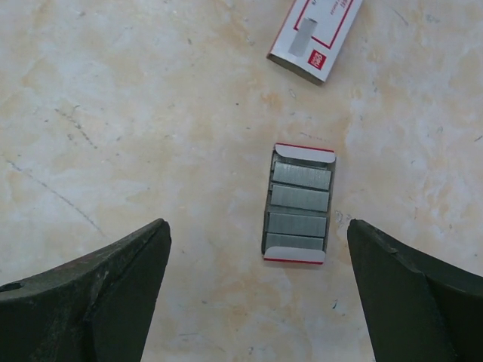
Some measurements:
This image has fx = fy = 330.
Prompt: Should the TCP slide left or right to align with the white box at pixel 307,44?
[A] right
[B] left
Response: A

Prompt: Going 10 inches along the direction the fingers point: short of the white box at pixel 307,44 still?
[A] Yes
[B] No
Response: B

